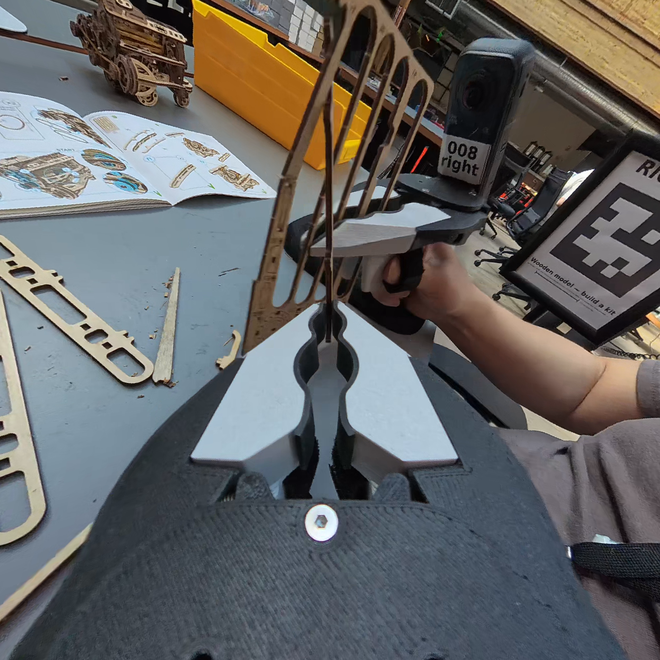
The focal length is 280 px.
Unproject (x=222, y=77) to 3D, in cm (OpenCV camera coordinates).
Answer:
(-17.8, -41.9, 46.0)

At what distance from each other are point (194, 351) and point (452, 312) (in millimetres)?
224

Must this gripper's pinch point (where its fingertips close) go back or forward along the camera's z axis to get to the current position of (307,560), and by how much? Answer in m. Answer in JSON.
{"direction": "back", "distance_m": 0.107}

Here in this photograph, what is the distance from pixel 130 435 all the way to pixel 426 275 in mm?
217

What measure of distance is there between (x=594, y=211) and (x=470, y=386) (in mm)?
421

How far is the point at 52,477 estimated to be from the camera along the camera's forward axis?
112mm

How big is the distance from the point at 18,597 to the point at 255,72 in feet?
1.98

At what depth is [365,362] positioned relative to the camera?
0.306ft

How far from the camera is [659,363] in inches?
11.00

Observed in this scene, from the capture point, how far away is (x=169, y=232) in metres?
0.23

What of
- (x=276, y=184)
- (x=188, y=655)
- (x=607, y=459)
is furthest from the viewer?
(x=276, y=184)

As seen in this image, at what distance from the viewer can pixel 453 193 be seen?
0.21m

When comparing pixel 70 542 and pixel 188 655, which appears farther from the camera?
pixel 70 542

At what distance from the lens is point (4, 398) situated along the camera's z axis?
12.1cm

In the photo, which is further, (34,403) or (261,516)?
(34,403)

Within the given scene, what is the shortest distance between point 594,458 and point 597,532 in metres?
0.07

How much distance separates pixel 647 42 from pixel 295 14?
5.97 m

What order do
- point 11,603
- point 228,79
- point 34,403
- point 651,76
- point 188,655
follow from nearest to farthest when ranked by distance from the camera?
point 188,655
point 11,603
point 34,403
point 228,79
point 651,76

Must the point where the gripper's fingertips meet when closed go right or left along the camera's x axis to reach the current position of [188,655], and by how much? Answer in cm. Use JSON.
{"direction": "left", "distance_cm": 1.8}

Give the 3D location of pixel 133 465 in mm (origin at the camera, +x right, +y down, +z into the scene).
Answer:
(-45, 31, 64)

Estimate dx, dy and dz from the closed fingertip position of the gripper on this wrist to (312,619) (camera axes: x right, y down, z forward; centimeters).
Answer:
(-0.2, 5.6, -11.3)

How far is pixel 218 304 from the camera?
206 millimetres

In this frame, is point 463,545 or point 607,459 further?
point 607,459

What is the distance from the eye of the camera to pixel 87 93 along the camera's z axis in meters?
0.31

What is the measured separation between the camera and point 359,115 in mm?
578

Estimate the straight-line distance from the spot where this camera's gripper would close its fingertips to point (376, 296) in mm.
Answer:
107

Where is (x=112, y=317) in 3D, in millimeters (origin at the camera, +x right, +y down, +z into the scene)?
(-129, -7, 164)
